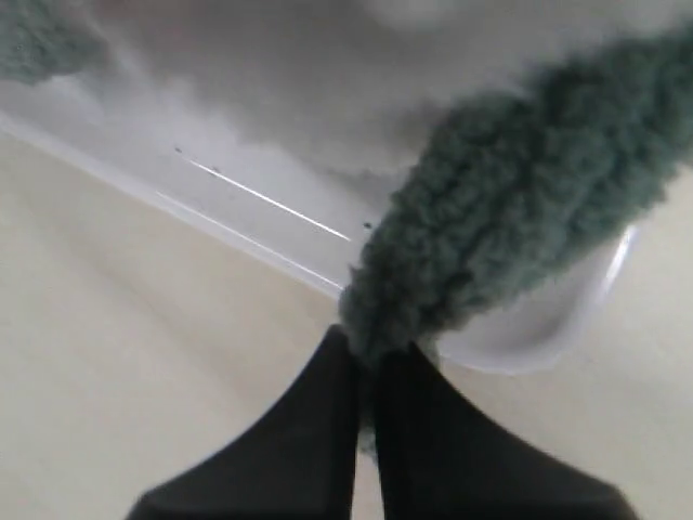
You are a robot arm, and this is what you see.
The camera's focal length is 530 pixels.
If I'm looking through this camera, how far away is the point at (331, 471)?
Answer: 6.1 cm.
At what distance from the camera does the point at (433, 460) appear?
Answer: 6.4 cm.
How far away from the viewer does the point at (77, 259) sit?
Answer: 20.3 cm.
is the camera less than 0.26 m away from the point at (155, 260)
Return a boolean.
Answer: True
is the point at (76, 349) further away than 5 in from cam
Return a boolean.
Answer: True
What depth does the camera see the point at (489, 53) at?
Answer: 16.3 cm.
